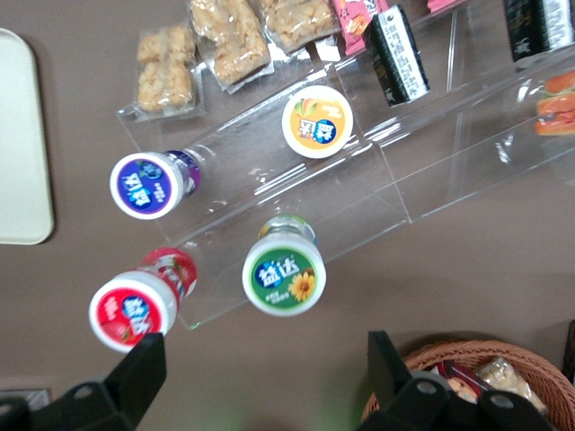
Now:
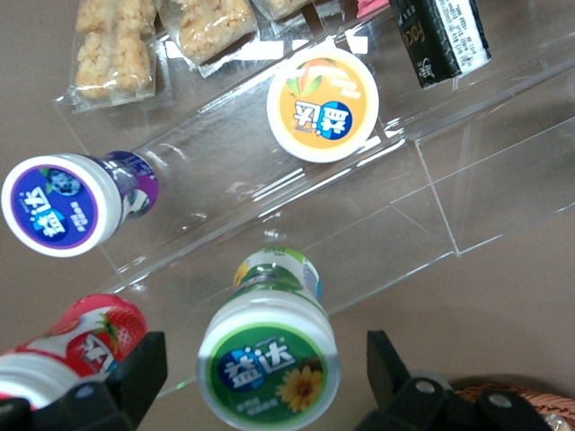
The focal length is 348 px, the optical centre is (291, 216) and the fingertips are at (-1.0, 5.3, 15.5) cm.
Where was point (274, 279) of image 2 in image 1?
[286, 229]
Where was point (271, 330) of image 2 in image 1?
[285, 251]
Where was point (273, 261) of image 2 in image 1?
[285, 222]
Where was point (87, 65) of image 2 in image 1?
[146, 86]
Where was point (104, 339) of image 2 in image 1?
[176, 271]
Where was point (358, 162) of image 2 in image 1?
[341, 159]
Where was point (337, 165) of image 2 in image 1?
[327, 160]
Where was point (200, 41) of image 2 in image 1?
[230, 70]
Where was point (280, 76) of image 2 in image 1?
[291, 103]
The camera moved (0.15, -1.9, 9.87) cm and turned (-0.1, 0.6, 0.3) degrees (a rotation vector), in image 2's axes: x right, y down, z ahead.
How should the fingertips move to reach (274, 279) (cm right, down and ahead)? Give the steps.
In image 1: (286, 229)
Lens distortion: small
Without the rotation = (286, 229) rotated by (0.1, -0.6, -0.3) degrees = (282, 228)
Disparity in y = 228 − 279 = -51 px
Pixels from centre = 228 − 216 = 12 px
Depth = (focal length × move down − pixels from centre × move ahead) ÷ disparity = (348 × (-1.9) − 12 × 9.87) ÷ (-51) = (-661.2 − 118.44) ÷ (-51) = -779.64 ÷ (-51) = 15.3 cm
Right of the camera = (x − centre x) × depth ÷ focal length = (274 − 291) × 15.3 ÷ 348 = -0.7 cm
Down from the camera = (y − centre y) × depth ÷ focal length = (279 − 216) × 15.3 ÷ 348 = 2.8 cm
Offset = (right, down, depth) − fingertips = (-0.7, 2.8, 15.3) − (-1.0, 5.3, 15.5) = (0.3, -2.5, -0.2) cm
Between the fingers? no
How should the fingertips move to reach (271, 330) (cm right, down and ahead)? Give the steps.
In image 1: (285, 251)
Lens distortion: small
Without the rotation = (285, 251) rotated by (0.1, -0.6, -0.3) degrees = (282, 250)
Disparity in y = 250 − 330 = -80 px
Pixels from centre = 250 − 216 = 34 px
Depth = (focal length × move down − pixels from centre × move ahead) ÷ disparity = (348 × (-1.9) − 34 × 9.87) ÷ (-80) = (-661.2 − 335.58) ÷ (-80) = -996.78 ÷ (-80) = 12.5 cm
Right of the camera = (x − centre x) × depth ÷ focal length = (271 − 291) × 12.5 ÷ 348 = -0.7 cm
Down from the camera = (y − centre y) × depth ÷ focal length = (330 − 216) × 12.5 ÷ 348 = 4.1 cm
Offset = (right, down, depth) − fingertips = (-0.7, 4.1, 12.5) − (-1.0, 5.3, 15.5) = (0.3, -1.2, -3.0) cm
Between the fingers? maybe
